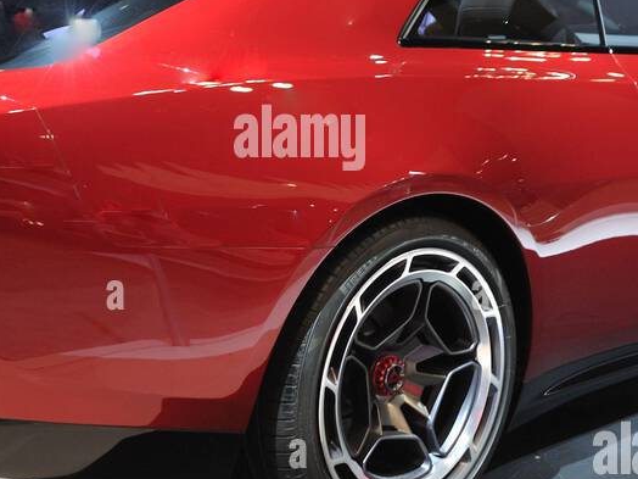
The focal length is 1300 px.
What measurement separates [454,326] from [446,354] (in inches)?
2.6

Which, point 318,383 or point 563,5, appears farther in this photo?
point 563,5

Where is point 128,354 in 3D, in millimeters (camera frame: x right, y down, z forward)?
(-285, 171, 1948)

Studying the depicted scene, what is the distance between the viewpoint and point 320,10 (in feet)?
7.24

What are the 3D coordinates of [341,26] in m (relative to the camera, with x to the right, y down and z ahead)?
(0.04, -0.37, 2.22)

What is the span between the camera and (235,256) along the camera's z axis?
1.98m

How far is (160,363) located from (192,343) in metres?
0.06

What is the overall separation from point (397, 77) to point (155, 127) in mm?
495

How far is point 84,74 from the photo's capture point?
6.30 feet

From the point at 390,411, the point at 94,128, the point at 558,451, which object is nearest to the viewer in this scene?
the point at 94,128

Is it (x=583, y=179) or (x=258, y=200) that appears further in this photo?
(x=583, y=179)

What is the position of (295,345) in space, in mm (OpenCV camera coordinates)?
(-38, 170, 2095)

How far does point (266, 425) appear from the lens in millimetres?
2110

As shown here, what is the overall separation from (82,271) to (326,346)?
0.45 m

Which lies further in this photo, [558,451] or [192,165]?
[558,451]

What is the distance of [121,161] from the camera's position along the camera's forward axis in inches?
74.0

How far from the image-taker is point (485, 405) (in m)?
2.39

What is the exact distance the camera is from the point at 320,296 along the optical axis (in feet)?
6.90

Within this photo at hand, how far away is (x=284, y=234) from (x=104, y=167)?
312 mm

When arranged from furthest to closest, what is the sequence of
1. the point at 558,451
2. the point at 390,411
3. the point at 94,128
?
the point at 558,451
the point at 390,411
the point at 94,128

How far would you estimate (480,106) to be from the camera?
2.31m

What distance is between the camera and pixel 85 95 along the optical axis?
1.89 m
